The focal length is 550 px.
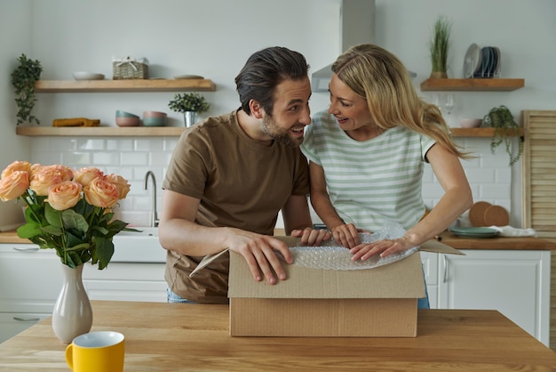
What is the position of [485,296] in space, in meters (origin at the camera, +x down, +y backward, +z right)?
(0.62, -3.12, 1.17)

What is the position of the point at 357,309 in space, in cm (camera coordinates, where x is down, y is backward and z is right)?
(27, -122, 18)

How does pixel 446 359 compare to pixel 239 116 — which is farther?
pixel 239 116

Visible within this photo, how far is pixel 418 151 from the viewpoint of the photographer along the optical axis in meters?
1.66

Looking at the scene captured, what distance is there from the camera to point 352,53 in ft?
5.57

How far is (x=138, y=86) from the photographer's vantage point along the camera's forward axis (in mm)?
3580

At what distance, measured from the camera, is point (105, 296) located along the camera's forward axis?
10.4 feet

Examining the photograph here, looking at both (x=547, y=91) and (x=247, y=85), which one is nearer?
(x=247, y=85)

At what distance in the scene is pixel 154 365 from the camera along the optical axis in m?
1.06

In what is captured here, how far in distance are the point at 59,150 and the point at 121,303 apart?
2.66 metres

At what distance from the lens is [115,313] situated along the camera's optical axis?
4.60 ft

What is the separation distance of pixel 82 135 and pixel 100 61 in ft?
1.77

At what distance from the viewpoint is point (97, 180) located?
1137 millimetres

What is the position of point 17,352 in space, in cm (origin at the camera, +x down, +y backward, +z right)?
(34, -113, -53)

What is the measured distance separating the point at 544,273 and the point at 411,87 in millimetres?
1977

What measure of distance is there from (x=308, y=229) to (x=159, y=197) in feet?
8.03

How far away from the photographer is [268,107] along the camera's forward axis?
5.35 ft

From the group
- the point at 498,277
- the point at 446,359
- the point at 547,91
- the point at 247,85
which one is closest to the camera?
the point at 446,359

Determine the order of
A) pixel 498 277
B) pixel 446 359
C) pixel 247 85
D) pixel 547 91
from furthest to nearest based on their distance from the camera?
pixel 547 91, pixel 498 277, pixel 247 85, pixel 446 359

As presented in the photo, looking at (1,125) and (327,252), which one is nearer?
(327,252)

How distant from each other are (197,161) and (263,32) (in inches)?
93.1

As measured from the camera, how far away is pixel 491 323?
135 cm

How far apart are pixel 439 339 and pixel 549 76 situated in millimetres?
3026
